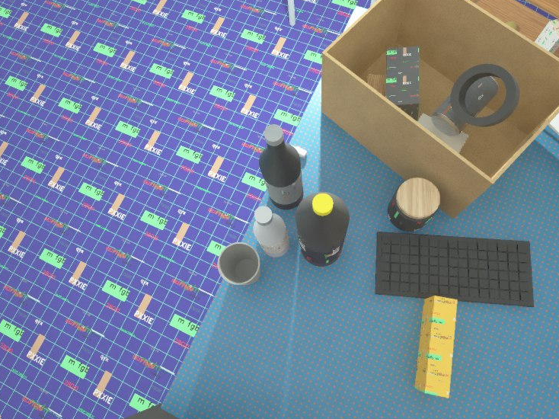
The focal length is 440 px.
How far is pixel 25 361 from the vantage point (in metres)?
1.776

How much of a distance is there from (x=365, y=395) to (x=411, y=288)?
226 mm

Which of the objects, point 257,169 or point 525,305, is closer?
point 525,305

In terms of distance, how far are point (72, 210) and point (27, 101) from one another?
0.649m

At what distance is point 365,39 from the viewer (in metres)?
0.912

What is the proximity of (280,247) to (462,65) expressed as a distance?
0.557 meters

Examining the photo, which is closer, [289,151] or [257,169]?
[289,151]

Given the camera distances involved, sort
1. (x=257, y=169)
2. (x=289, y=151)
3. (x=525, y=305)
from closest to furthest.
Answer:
(x=289, y=151)
(x=525, y=305)
(x=257, y=169)

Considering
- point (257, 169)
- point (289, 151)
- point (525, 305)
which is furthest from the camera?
point (257, 169)

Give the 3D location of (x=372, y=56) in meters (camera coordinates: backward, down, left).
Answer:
(-1.016, -0.352, -0.215)

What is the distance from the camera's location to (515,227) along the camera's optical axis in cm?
91.5

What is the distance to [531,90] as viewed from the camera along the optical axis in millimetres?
863

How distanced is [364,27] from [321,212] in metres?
0.443

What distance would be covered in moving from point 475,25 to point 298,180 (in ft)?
1.478

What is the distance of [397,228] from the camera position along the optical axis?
935mm

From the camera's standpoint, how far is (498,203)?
933 millimetres

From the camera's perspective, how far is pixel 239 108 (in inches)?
79.67

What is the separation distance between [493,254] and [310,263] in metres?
0.368

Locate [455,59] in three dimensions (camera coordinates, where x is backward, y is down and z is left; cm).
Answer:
(-95.6, -32.3, -38.1)

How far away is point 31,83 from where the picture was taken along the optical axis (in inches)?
85.18

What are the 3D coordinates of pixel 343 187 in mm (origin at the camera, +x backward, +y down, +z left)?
(-971, -50, -142)

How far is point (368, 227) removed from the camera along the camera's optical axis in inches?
37.04
